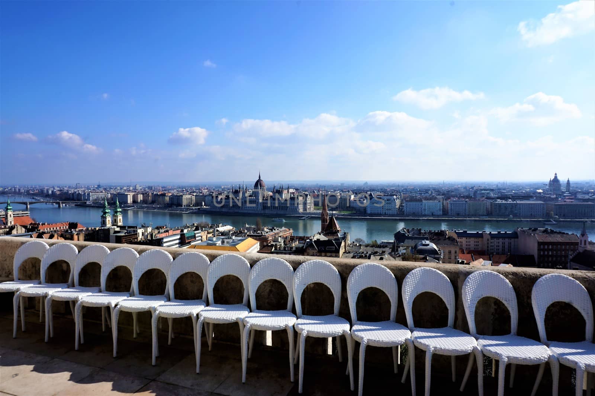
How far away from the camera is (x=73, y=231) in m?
26.0

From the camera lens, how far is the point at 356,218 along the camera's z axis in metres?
51.8

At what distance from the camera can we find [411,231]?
95.8ft

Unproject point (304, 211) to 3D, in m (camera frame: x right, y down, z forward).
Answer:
(1.15, 2.30, 61.16)

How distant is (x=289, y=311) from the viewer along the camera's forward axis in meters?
1.75

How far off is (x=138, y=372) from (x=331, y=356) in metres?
0.92

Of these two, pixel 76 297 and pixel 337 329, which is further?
pixel 76 297

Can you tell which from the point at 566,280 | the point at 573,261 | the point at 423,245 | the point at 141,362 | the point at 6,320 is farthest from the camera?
the point at 423,245

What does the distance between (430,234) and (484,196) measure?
189 ft

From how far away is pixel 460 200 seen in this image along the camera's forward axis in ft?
194

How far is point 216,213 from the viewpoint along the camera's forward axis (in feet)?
203

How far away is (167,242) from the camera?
25.1 m

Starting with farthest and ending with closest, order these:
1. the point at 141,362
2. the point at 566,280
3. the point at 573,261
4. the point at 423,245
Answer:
the point at 423,245, the point at 573,261, the point at 141,362, the point at 566,280

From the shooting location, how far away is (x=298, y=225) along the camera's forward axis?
47.1 meters

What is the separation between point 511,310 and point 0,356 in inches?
96.1

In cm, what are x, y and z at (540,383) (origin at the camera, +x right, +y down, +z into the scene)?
(104, 79, 156)

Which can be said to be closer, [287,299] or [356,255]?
[287,299]

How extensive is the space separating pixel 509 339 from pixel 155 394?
1455mm

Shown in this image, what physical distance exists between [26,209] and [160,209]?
75.8 feet

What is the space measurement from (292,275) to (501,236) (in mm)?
30233

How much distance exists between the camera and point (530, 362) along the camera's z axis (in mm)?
1290

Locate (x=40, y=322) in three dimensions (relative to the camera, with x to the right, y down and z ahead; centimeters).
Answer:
(-163, 79, 232)

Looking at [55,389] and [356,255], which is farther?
[356,255]
